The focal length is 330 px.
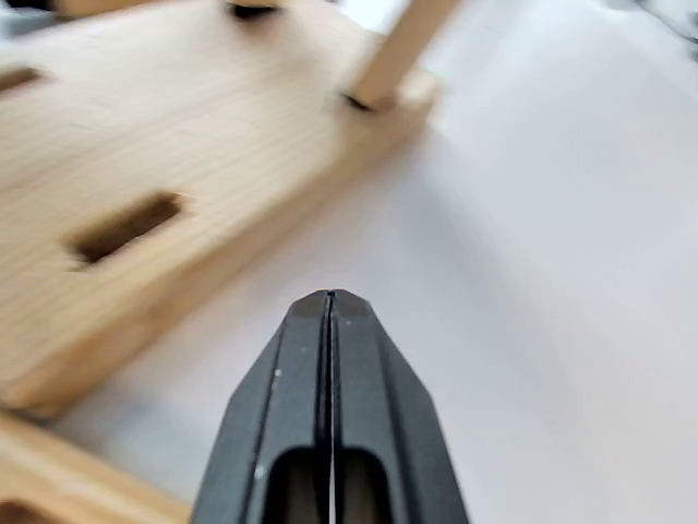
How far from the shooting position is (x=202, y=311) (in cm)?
12.5

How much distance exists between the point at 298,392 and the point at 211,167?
98 mm

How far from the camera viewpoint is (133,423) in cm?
10.5

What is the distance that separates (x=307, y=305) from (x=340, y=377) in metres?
0.03

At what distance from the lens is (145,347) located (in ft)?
0.38

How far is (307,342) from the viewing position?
0.07m

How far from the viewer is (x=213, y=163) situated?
126mm

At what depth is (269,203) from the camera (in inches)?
4.88

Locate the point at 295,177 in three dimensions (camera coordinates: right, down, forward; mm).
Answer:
(-18, -41, 132)

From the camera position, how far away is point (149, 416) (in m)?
0.11

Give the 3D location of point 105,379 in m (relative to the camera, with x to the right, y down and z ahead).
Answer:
(-0.077, 0.032, 0.109)

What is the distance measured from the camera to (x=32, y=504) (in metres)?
0.08

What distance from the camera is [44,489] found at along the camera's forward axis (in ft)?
0.26

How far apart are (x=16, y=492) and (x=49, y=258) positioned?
6.2 centimetres

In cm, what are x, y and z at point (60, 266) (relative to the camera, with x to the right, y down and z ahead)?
(-8.1, -0.4, 9.6)
